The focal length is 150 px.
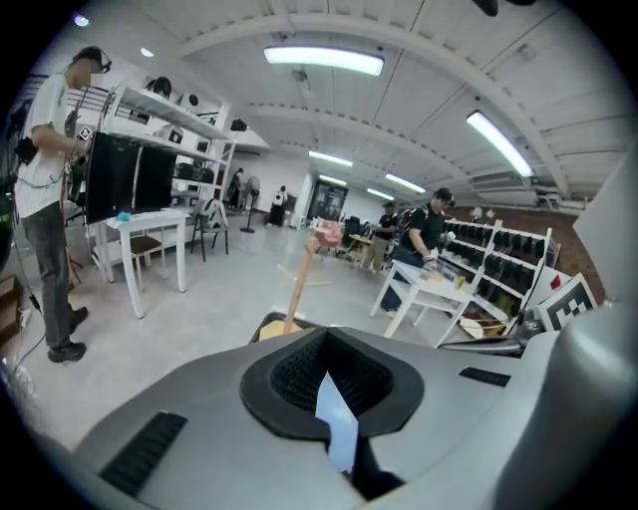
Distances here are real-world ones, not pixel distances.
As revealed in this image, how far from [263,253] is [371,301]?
2.095 m

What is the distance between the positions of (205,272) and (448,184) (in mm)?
5399

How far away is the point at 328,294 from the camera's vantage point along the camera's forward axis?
209.4cm

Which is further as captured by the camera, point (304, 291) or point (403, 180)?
point (403, 180)

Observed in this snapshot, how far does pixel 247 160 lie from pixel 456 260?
7087 mm

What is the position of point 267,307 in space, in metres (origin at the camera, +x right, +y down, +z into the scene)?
(-0.589, 0.555, 1.478)

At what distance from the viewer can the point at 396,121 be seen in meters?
1.884

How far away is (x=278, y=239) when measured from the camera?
3905 mm

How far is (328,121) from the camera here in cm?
228.8

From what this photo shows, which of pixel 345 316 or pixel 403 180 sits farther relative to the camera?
pixel 403 180

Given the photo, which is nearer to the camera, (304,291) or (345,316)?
(345,316)

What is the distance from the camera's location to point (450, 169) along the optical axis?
2302 millimetres

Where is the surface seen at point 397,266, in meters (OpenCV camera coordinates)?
(0.779, 0.130, 1.521)

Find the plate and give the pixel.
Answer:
(338, 425)

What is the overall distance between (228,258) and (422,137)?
12.712 ft

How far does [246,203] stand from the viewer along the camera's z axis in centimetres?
521.4

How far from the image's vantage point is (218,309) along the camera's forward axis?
3.936ft

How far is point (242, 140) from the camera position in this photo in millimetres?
4097
